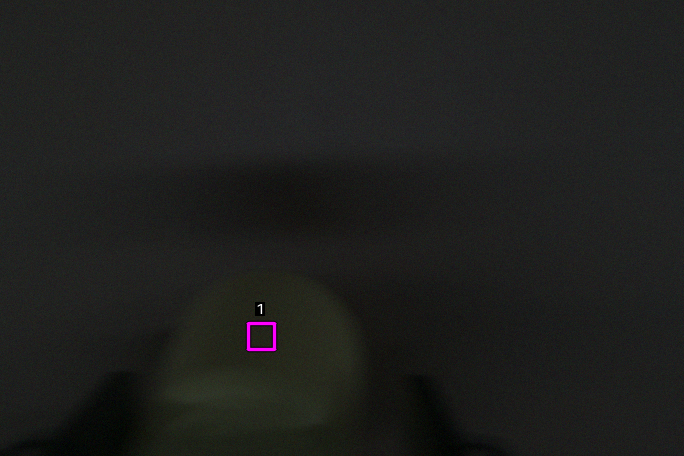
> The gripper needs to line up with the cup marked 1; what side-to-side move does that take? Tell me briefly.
0.3 cm left, roughly.
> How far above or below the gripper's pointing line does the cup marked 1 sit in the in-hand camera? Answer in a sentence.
The cup marked 1 is 2.5 cm up.
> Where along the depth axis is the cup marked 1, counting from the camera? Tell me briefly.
14.5 cm or so.
